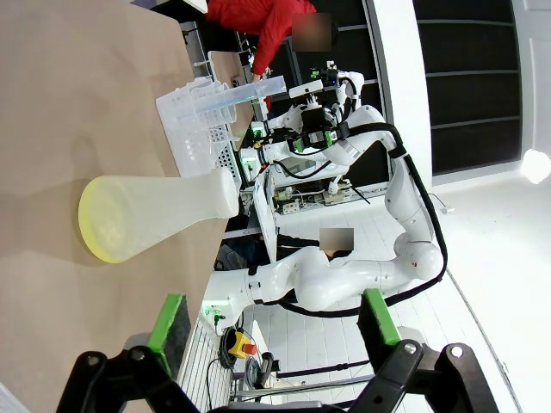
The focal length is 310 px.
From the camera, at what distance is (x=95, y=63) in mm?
351

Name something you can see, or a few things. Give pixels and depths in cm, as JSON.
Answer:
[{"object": "flask", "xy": [164, 212], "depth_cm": 30.0}, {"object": "yellow solution", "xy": [107, 229], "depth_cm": 32.8}]

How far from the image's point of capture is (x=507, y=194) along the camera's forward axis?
4.032m

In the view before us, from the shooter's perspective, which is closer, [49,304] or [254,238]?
[49,304]

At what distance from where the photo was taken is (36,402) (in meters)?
0.167

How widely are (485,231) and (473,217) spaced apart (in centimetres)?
33.9

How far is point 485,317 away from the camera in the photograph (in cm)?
251.8

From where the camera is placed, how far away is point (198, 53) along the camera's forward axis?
3952 millimetres

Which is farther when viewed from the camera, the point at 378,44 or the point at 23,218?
the point at 378,44

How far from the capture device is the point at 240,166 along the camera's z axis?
6.231ft

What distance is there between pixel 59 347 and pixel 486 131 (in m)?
5.707

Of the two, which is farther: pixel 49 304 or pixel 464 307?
pixel 464 307

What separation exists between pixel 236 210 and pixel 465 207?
4.730 metres

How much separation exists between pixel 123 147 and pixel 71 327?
0.264 metres

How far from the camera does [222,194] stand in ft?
0.958

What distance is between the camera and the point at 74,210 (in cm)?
28.8

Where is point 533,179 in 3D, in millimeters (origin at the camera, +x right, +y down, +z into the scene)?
(2478, -314, 2228)

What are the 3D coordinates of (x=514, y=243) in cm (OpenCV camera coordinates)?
(311.2, 41.1, 317.4)
